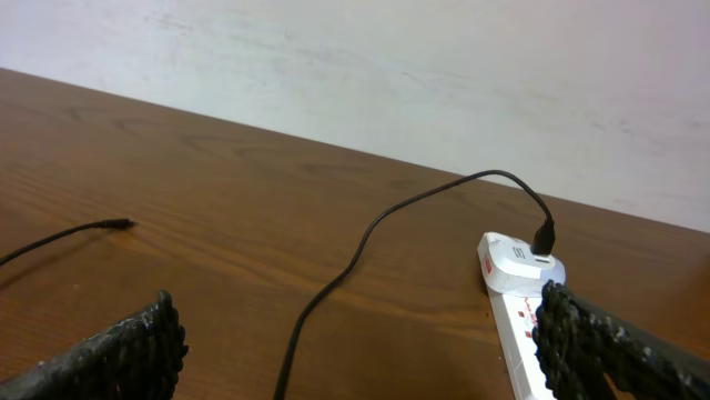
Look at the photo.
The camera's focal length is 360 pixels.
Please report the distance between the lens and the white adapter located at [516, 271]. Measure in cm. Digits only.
32
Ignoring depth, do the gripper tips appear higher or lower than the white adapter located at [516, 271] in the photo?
lower
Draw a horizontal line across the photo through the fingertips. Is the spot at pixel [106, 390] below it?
yes
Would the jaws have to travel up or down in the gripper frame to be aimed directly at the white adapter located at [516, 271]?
down
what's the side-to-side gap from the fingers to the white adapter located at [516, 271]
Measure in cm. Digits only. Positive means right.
15
